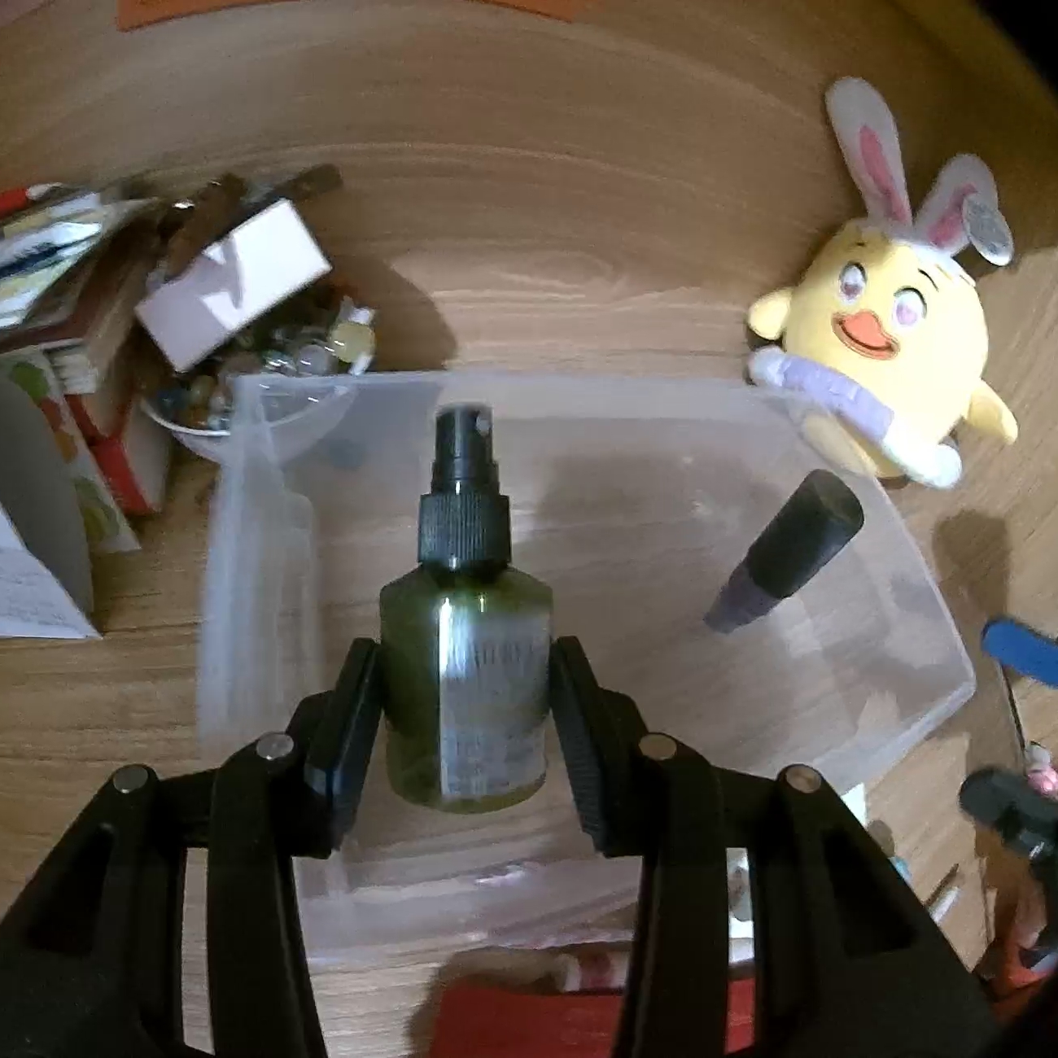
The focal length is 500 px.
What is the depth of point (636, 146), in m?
0.203
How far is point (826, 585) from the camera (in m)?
0.202
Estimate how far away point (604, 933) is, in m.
0.124
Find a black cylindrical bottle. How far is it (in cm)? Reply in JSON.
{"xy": [785, 550], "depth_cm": 14.5}
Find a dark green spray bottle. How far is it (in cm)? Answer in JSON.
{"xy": [465, 652], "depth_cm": 9.8}
